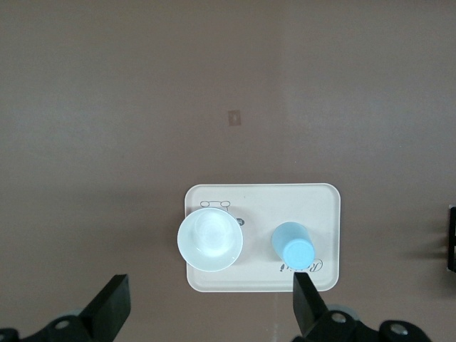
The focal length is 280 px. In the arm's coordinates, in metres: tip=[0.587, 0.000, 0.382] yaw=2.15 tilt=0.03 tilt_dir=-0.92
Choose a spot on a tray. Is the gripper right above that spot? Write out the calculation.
Tray: pixel (260, 206)
Going straight down, the gripper lands at: (231, 187)
Gap right in the image ≈ 0.057 m
Gap up in the image ≈ -0.039 m
Image right, in the arm's axes = (cos(yaw), sin(yaw)) = (cos(2.15), sin(2.15)) = (-0.547, 0.837)
Image up, in the arm's axes = (-sin(yaw), cos(yaw)) = (-0.837, -0.547)
Move = gap right × image right + gap up × image up = 0.057 × (-0.547, 0.837) + (-0.039) × (-0.837, -0.547) = (0.001, 0.069) m
Goal = tip + move = (0.587, 0.000) + (0.001, 0.069) = (0.588, 0.069) m
Length of the move = √(0.001² + 0.069²) = 0.069 m
Lined up (within 0.02 m)? 0.069 ≥ 0.02, so no
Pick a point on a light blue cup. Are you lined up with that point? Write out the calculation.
Light blue cup: pixel (292, 242)
Going straight down, the gripper lands at: (231, 187)
Gap right in the image ≈ 0.106 m
Gap up in the image ≈ -0.083 m
Image right, in the arm's axes = (cos(yaw), sin(yaw)) = (cos(2.15), sin(2.15)) = (-0.547, 0.837)
Image up, in the arm's axes = (-sin(yaw), cos(yaw)) = (-0.837, -0.547)
Move = gap right × image right + gap up × image up = 0.106 × (-0.547, 0.837) + (-0.083) × (-0.837, -0.547) = (0.011, 0.134) m
Goal = tip + move = (0.587, 0.000) + (0.011, 0.134) = (0.598, 0.134) m
Length of the move = √(0.011² + 0.134²) = 0.134 m
Lined up (within 0.02 m)? 0.134 ≥ 0.02, so no
